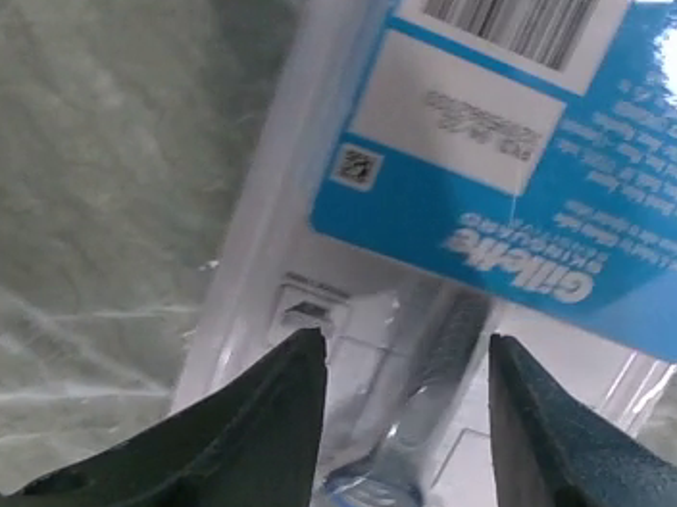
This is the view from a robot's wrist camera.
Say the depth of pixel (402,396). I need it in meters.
0.172 m, roughly.
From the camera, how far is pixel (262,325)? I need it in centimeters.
Its depth is about 16.7 cm.
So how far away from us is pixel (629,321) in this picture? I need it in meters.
About 0.137 m from the camera.
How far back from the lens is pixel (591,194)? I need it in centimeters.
Looks like 12.8 cm.
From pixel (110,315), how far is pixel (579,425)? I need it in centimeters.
My estimate is 11.2 cm.
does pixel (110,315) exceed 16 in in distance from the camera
No
